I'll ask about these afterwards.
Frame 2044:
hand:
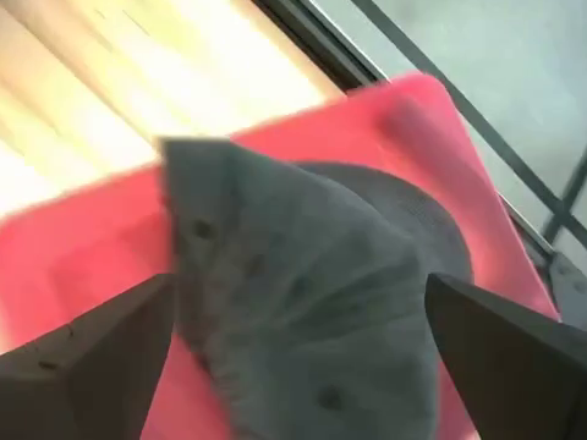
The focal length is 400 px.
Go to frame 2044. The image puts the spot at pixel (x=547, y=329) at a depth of 7.6cm.
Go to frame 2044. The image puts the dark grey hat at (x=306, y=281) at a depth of 15.9cm.
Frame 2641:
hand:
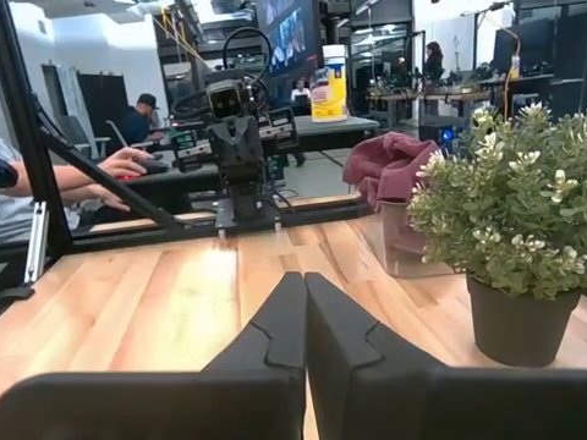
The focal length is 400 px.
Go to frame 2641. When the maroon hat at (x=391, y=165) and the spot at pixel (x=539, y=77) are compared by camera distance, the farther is the spot at pixel (x=539, y=77).
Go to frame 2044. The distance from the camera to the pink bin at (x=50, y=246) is 20.4cm.
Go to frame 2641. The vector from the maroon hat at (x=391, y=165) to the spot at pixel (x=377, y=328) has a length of 50.2cm.
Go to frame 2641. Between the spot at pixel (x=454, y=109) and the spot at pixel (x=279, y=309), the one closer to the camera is the spot at pixel (x=279, y=309).
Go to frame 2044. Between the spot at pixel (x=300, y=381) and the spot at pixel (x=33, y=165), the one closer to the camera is the spot at pixel (x=300, y=381).
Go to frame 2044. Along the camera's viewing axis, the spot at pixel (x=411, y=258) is 16.9cm out.
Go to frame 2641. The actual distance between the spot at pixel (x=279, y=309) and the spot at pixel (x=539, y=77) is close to 552.9cm.
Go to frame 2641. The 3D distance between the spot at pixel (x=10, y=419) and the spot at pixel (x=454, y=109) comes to 523.0cm.
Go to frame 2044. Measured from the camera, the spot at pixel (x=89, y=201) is 21.4cm away.
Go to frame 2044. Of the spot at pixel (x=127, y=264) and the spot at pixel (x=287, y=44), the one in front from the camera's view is the spot at pixel (x=127, y=264).
